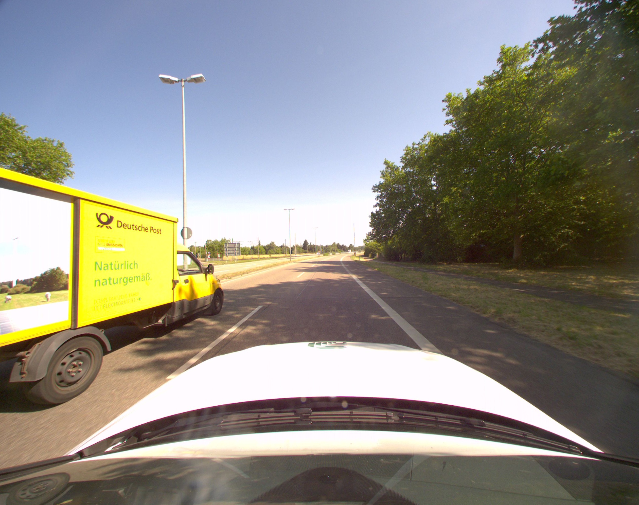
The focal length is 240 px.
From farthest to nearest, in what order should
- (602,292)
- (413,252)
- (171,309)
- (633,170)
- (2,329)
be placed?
(413,252) > (602,292) > (633,170) > (171,309) > (2,329)

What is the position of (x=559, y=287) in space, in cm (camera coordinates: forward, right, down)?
(1044, 1027, 155)

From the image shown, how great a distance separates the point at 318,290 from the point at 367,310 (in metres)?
3.78

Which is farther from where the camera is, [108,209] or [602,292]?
[602,292]

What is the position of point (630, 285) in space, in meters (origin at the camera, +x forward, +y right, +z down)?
(10.12, 12.95, 1.43)

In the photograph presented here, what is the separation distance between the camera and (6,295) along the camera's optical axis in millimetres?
2012

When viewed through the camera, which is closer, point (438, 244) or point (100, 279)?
point (100, 279)

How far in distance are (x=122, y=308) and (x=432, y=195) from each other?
28.2 meters

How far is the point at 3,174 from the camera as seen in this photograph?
2019mm

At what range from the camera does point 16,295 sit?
6.83 feet

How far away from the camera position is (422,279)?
1302cm

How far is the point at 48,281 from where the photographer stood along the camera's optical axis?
2.32 metres

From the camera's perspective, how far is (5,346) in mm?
1988

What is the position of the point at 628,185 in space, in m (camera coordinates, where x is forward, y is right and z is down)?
(8.02, 10.20, -2.16)

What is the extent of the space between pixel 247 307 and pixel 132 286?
3698mm

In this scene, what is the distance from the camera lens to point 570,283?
36.7 feet

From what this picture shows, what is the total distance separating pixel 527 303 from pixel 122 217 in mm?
9470

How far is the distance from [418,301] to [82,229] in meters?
7.39

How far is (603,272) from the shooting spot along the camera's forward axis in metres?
14.9

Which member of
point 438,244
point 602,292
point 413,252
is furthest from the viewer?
point 413,252

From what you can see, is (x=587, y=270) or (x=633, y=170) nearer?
(x=633, y=170)

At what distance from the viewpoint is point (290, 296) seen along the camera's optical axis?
8.44 meters

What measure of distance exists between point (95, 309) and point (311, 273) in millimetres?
15022
